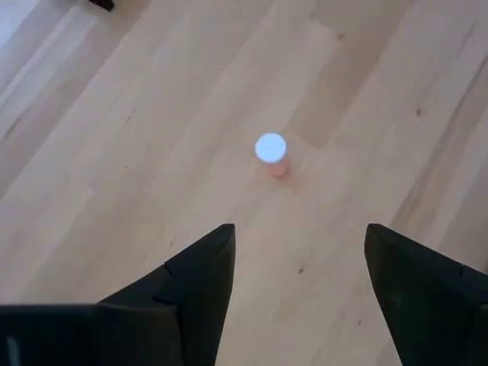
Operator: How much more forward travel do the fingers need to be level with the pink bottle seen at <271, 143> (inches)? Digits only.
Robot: 7.2
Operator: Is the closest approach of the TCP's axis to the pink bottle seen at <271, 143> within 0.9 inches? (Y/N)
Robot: Y
